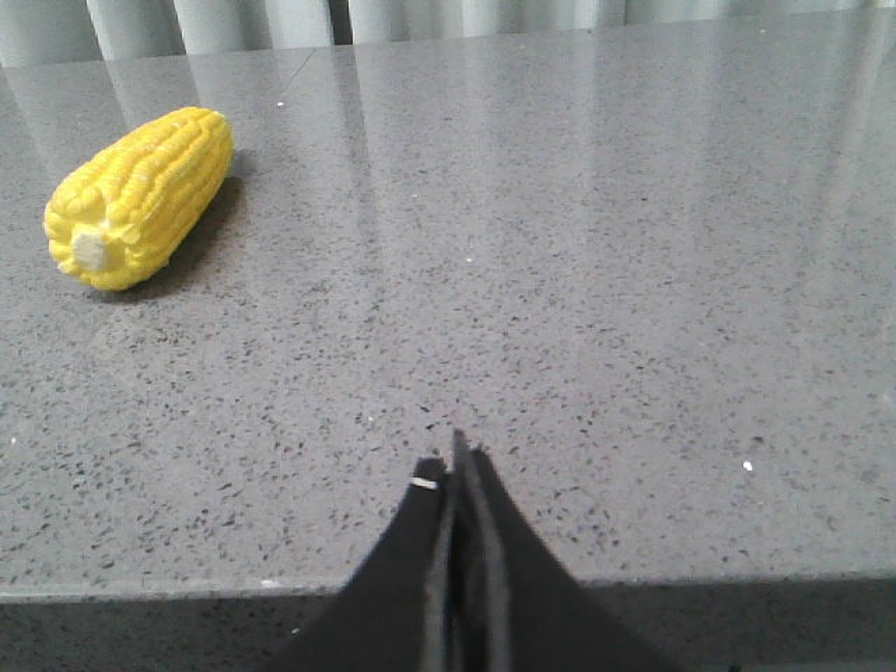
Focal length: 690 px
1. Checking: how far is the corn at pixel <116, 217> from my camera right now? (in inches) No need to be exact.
~11 in.
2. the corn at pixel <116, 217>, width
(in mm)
~50 mm.
